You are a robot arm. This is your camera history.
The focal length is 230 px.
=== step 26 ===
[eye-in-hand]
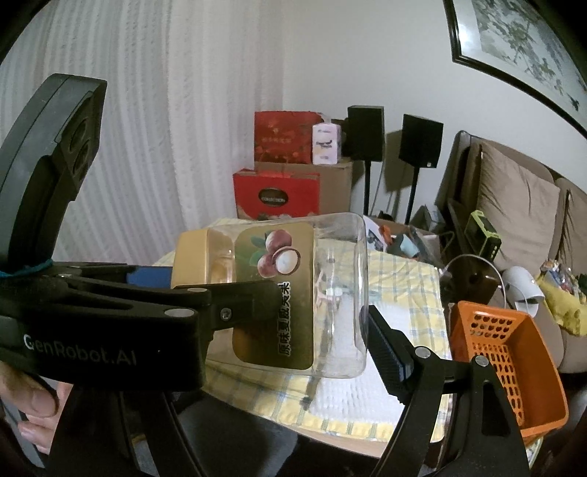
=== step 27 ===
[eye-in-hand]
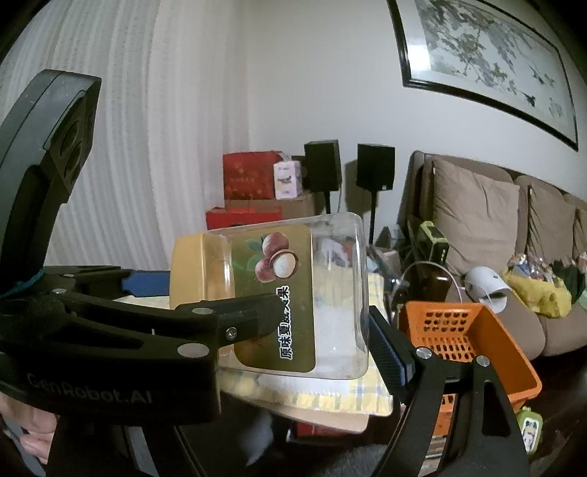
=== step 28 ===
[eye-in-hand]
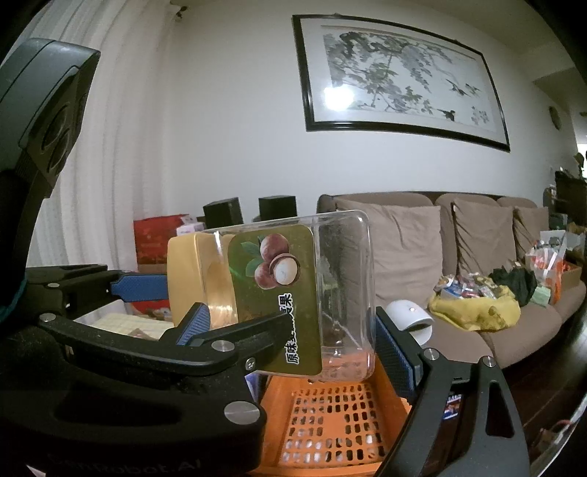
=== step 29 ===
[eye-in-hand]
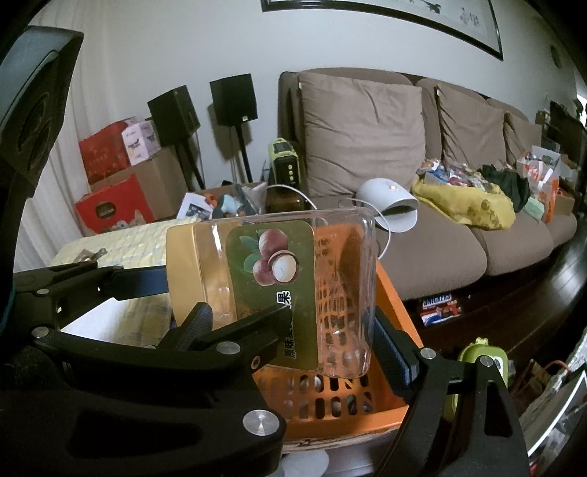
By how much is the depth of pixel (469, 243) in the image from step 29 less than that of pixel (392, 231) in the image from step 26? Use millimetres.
272 millimeters
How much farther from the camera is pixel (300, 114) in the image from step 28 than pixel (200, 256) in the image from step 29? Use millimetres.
1021 millimeters
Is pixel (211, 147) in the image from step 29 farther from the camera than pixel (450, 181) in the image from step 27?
yes
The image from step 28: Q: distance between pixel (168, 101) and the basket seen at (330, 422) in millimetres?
about 1734 millimeters
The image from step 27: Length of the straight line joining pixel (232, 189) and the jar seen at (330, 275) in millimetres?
about 941 millimeters
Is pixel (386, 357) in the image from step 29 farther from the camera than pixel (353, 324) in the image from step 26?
no
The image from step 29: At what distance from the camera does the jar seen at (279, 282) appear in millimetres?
about 104 millimeters
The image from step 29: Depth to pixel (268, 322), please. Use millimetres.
about 87 millimeters
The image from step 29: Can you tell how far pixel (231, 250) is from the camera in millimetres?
about 113 millimeters
